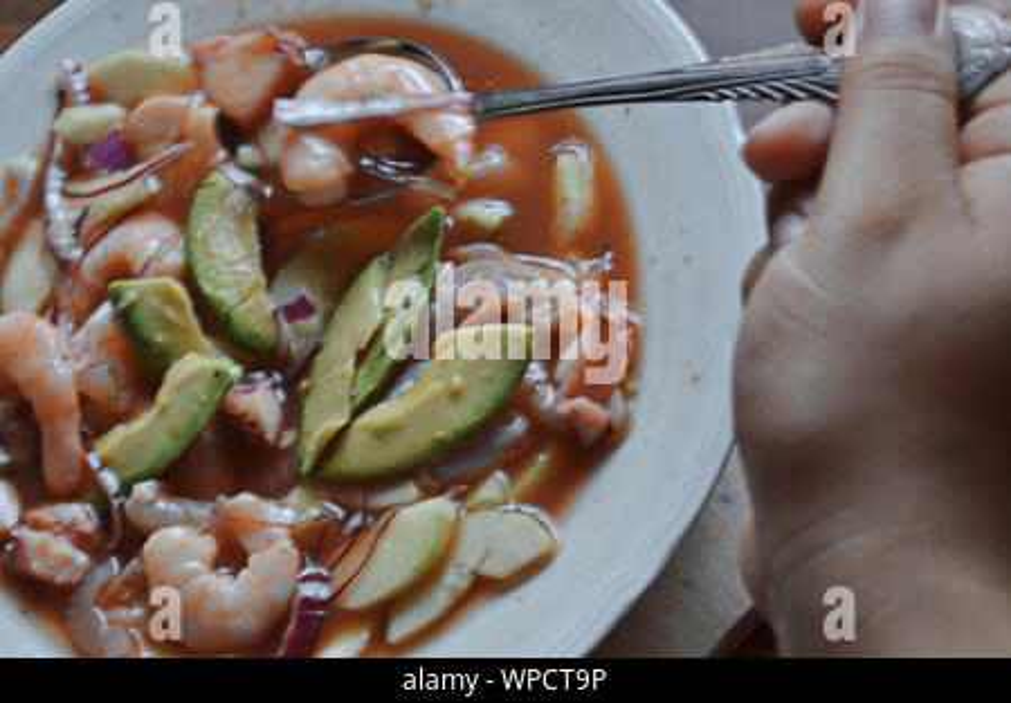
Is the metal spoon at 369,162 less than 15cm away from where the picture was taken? Nope.
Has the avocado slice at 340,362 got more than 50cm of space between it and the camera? Nope.
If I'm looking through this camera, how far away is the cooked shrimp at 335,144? 35.3cm.
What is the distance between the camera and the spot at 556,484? 32.9cm.
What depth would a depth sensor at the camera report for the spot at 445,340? 33.1cm.
